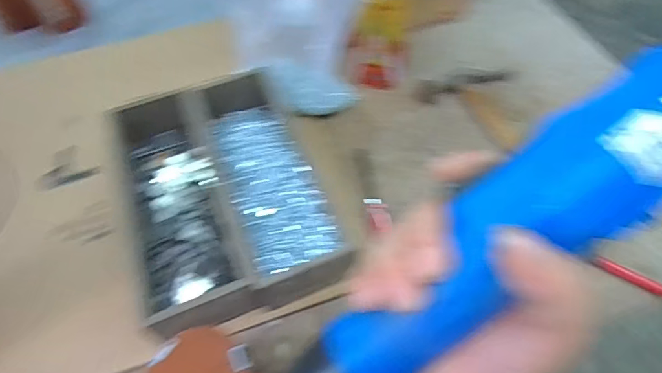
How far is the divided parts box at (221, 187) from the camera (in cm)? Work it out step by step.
Edge pixels: (216, 80), (276, 307)
Actual span ~ 26.1 cm
Span in pixels = sqrt((276 - 216)**2 + (307 - 80)**2) = 235 px
Focal length ~ 440 px
Distance from the camera = focal length * actual span / span in pixels = 440 * 26.1 / 235 = 48.9 cm
